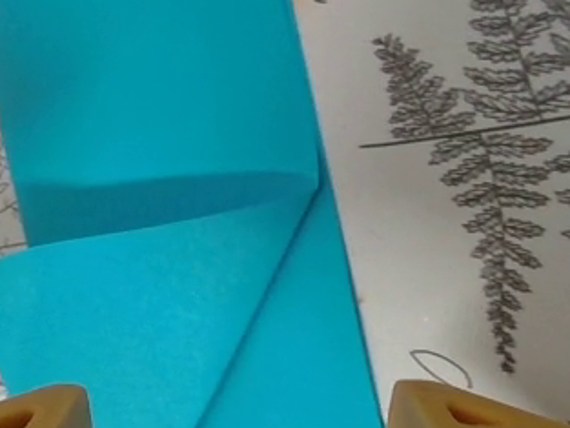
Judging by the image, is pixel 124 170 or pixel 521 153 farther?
pixel 124 170

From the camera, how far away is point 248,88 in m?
0.121

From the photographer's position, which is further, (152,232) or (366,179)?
(152,232)

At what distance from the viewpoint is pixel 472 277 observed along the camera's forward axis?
102 mm

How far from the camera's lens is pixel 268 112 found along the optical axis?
119mm

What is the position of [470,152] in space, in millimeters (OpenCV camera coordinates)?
(25, -8, 98)

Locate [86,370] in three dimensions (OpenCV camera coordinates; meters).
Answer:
(-0.048, 0.038, 0.173)

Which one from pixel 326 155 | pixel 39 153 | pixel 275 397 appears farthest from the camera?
pixel 39 153

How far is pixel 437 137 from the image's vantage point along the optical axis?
0.100 metres

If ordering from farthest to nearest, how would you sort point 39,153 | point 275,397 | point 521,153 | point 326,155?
point 39,153
point 275,397
point 326,155
point 521,153

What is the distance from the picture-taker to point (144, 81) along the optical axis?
0.139 meters

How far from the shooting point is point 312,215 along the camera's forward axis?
118 millimetres

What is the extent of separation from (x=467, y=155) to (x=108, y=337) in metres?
0.099

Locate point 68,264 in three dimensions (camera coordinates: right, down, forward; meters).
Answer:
(-0.051, 0.012, 0.168)

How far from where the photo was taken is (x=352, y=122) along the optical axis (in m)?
0.109

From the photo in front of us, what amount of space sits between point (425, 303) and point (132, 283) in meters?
0.070

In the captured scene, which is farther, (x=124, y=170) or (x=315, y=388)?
(x=124, y=170)

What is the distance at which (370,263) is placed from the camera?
4.45 inches

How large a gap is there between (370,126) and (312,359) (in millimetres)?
43

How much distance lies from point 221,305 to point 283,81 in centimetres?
4.6

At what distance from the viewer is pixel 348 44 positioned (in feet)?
0.349

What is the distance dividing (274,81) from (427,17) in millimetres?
30

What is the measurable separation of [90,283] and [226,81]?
66 millimetres
